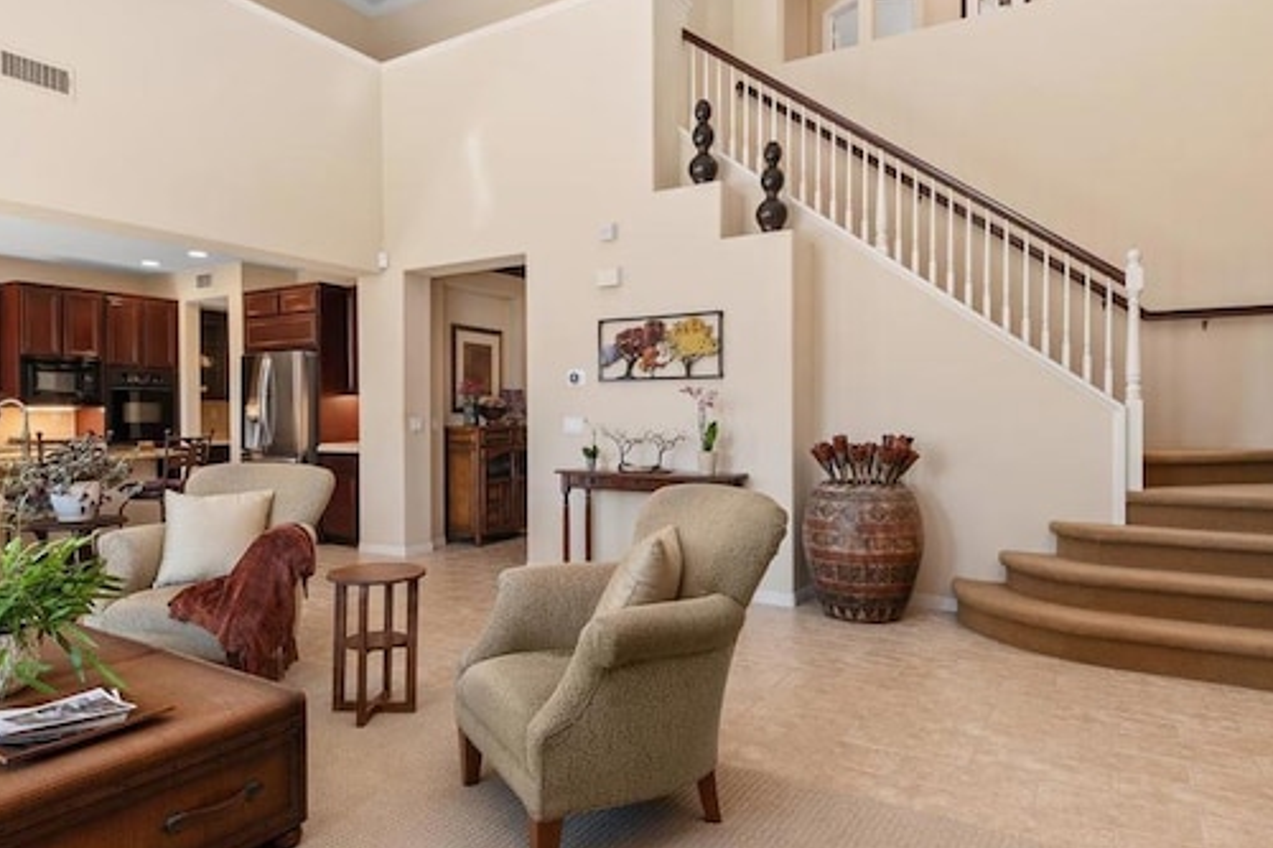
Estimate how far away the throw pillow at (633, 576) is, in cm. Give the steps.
Edge pixels: (674, 527), (594, 615)
Real size ≈ 33.8 cm
Apparent size = √((674 - 594)² + (615 - 527)²) = 119 px
Focal length ≈ 810 px
Distance = focal length · real size / apparent size = 810 · 33.8 / 119 = 230.1 cm
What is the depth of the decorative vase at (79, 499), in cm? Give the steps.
Edge pixels: (48, 500), (102, 500)
Real size ≈ 27.6 cm
Apparent size = 102 - 48 = 54 px
Distance = focal length · real size / apparent size = 810 · 27.6 / 54 = 414.0 cm
